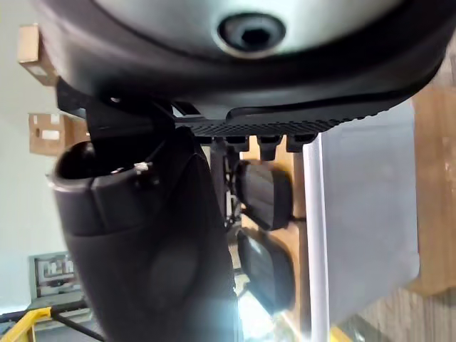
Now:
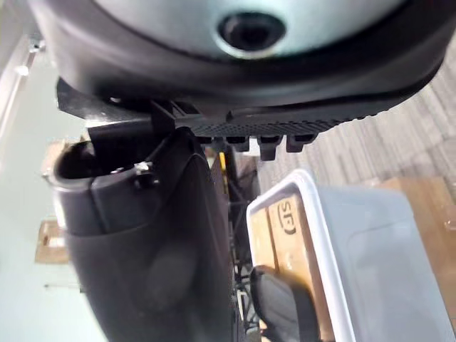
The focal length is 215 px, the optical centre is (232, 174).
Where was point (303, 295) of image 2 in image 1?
[281, 191]
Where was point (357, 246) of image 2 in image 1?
[348, 148]
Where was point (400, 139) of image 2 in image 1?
hidden
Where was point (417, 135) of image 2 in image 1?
hidden
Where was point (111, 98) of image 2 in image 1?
on the gripper
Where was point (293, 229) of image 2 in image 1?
hidden
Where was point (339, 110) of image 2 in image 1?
on the gripper
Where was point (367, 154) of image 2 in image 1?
hidden
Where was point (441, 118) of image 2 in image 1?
out of view
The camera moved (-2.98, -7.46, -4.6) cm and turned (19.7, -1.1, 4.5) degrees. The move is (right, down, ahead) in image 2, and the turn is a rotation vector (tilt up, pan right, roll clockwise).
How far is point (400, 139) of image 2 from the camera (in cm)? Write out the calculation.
Match in image 1: hidden, so can't triangulate
Depth by eye ≈ 76.4 cm
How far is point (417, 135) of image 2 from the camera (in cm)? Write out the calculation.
Match in image 1: hidden, so can't triangulate
Depth by eye ≈ 71.1 cm
